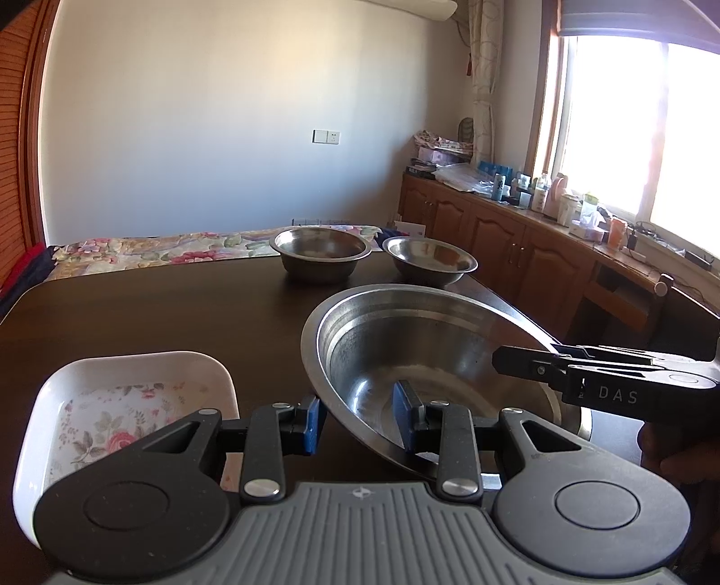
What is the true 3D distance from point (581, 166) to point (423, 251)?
158.6 cm
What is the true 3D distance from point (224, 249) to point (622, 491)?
126.2 cm
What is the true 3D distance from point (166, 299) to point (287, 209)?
181.5 cm
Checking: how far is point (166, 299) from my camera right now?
32.7 cm
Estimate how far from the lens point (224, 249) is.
114.3 cm
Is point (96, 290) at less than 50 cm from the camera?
Yes
